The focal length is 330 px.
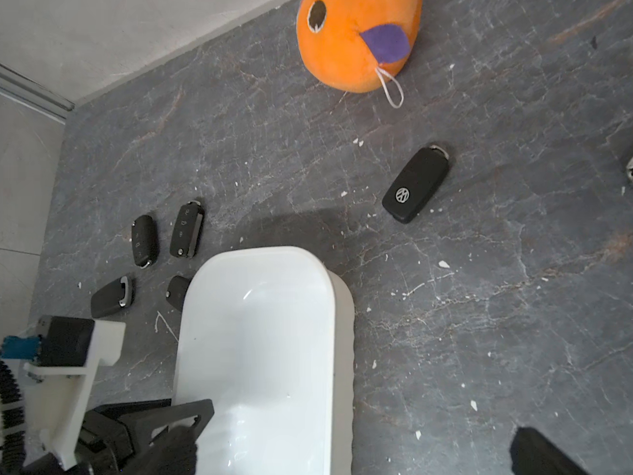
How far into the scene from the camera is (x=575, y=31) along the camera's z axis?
0.248 m

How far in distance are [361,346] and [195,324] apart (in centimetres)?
15.9

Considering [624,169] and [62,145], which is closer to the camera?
[624,169]

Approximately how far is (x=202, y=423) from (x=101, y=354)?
105 millimetres

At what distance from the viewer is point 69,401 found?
0.750 ft

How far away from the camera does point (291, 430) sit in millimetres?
303

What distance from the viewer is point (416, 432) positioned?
249mm

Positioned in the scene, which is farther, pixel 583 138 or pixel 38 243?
pixel 38 243

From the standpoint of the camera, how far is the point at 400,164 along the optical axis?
1.008 ft

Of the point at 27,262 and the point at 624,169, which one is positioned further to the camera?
the point at 27,262

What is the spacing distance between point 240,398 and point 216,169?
10.29 inches

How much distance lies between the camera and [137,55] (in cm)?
61.7

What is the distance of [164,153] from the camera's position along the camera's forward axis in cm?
51.3

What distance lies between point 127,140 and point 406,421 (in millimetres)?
568

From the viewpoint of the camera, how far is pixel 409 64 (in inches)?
12.74

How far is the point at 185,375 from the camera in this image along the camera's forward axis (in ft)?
1.041

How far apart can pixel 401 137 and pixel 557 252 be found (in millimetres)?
165

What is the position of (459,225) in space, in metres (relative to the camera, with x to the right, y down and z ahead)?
(0.123, -0.010, 0.265)

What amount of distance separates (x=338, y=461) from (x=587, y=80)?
0.334 m

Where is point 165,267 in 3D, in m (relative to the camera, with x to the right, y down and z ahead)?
(-0.196, 0.038, 0.460)

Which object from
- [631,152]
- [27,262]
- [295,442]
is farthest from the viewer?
[27,262]

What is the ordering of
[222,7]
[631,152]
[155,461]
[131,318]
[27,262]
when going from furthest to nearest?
1. [27,262]
2. [222,7]
3. [131,318]
4. [631,152]
5. [155,461]

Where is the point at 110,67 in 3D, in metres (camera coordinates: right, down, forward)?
(-0.362, -0.282, 0.653)
